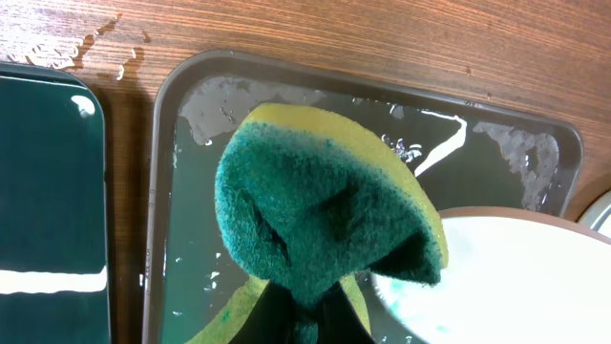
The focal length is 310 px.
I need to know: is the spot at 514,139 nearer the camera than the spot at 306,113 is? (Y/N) N
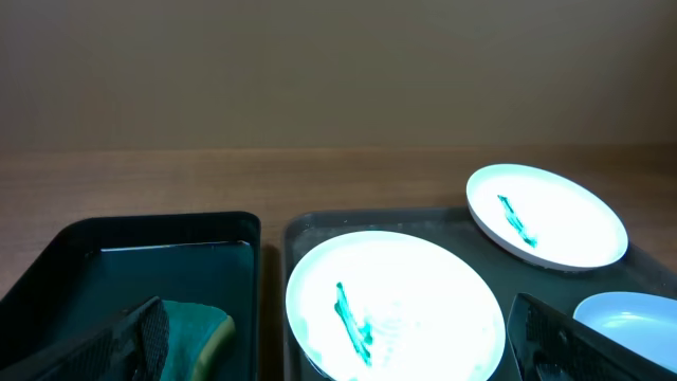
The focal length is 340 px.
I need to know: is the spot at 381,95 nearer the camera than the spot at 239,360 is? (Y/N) N
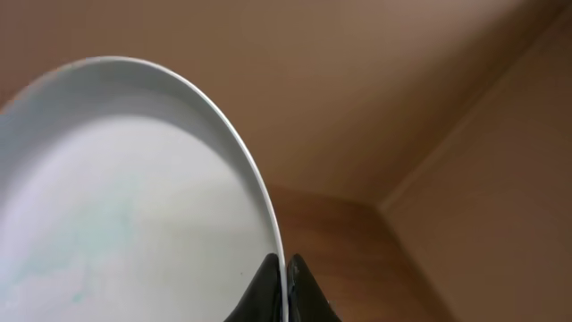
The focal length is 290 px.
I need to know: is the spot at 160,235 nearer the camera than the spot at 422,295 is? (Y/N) Y
